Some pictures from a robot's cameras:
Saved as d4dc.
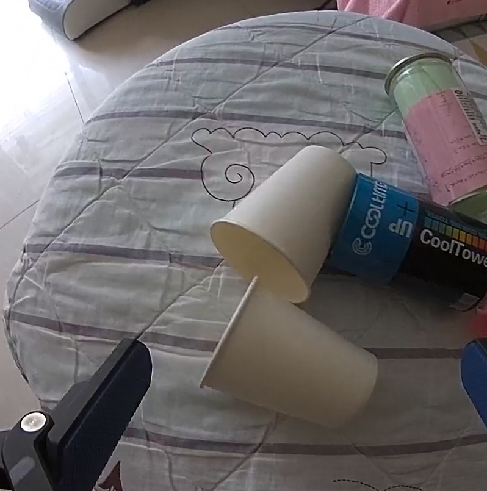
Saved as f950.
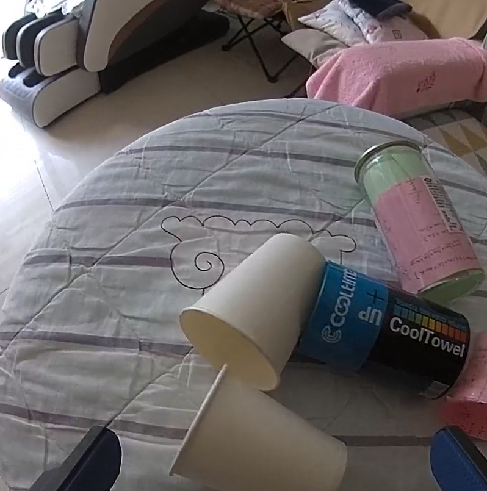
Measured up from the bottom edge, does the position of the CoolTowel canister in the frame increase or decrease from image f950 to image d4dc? increase
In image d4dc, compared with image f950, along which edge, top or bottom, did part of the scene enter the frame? bottom
